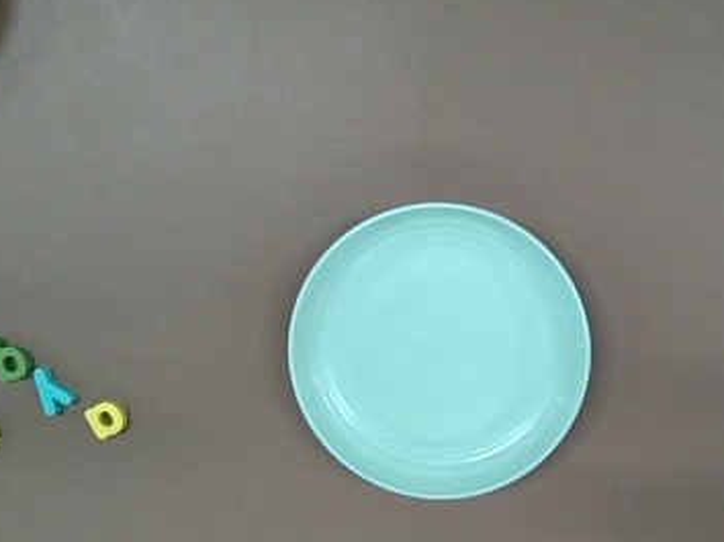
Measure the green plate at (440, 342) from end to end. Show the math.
Real size ≈ 19.9 cm
Endpoints: (289, 350), (590, 350)
Size in the image = 590 - 289 = 301 px
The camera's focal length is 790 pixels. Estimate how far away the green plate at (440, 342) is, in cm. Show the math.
Distance from the camera = focal length · real size / size in the image = 790 · 19.9 / 301 = 52.2 cm
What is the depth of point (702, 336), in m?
0.533
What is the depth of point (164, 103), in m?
0.522
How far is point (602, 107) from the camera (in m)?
0.507
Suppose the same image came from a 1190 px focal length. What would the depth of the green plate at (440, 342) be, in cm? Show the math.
Distance from the camera = focal length · real size / size in the image = 1190 · 19.9 / 301 = 78.7 cm
